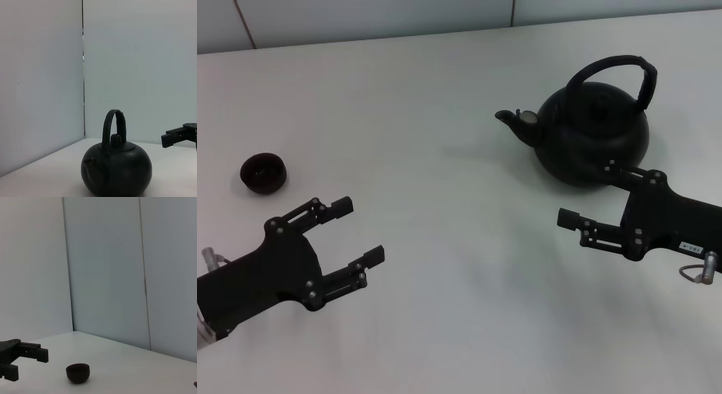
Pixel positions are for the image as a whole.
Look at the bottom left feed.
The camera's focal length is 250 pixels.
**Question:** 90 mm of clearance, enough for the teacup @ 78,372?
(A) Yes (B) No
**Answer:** A

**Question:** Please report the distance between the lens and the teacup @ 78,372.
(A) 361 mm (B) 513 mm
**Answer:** B

